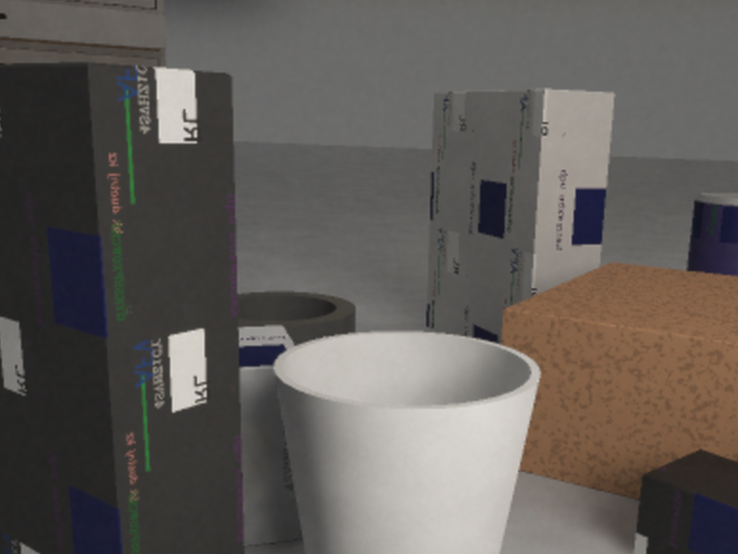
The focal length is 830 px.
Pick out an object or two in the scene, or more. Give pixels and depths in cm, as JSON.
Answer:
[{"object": "cup", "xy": [404, 478], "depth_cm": 24.2}, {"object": "box", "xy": [86, 373], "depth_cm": 20.8}]

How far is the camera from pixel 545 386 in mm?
393

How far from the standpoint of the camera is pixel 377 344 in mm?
317

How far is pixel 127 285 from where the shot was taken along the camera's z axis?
203 millimetres

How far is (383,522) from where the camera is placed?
0.248m

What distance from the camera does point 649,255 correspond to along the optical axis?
111.5 cm

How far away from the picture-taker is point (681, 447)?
360 mm

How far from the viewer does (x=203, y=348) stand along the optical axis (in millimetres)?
224

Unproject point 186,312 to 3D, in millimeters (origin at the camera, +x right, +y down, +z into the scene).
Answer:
(-47, 10, 218)

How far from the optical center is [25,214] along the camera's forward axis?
21.5 centimetres

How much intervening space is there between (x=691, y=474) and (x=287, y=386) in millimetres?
171

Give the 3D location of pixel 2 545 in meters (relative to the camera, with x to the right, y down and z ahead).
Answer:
(-0.111, 0.082, 0.253)
